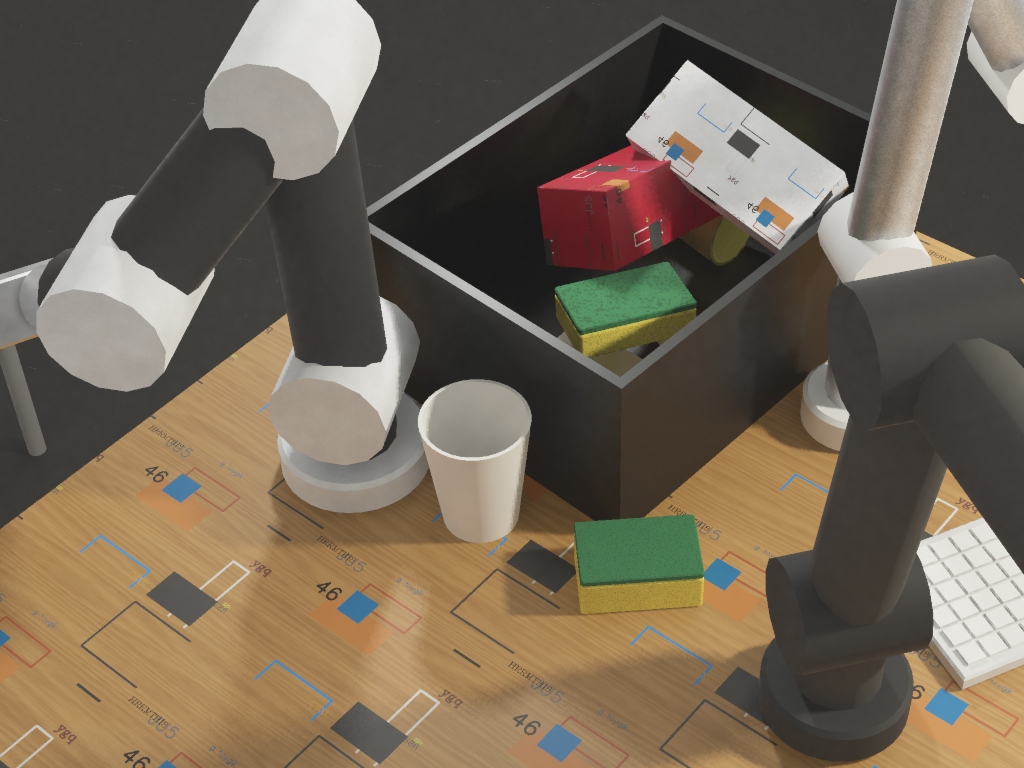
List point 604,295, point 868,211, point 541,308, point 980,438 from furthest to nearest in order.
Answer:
1. point 541,308
2. point 604,295
3. point 868,211
4. point 980,438

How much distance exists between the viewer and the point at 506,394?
1.464m

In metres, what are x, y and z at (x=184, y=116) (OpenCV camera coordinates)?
(-0.621, -0.507, 3.492)

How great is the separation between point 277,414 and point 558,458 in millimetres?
229

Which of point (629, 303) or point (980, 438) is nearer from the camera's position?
point (980, 438)

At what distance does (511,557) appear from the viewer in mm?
1482

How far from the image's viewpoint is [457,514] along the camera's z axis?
4.823 feet

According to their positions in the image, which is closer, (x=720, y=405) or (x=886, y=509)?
(x=886, y=509)

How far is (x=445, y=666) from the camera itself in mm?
1407

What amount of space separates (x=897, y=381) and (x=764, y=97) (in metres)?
0.722

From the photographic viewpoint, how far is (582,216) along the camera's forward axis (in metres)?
1.522

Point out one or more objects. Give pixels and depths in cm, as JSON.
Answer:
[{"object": "cup", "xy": [476, 432], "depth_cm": 149.9}]

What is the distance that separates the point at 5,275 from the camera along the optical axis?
143.6 cm

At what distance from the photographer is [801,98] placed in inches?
64.65

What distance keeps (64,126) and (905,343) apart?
2740 mm

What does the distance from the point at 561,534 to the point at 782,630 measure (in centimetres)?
25.5

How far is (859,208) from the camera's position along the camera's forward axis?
140.4 centimetres

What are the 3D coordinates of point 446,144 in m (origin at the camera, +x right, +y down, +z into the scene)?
(-0.121, -0.442, 3.402)
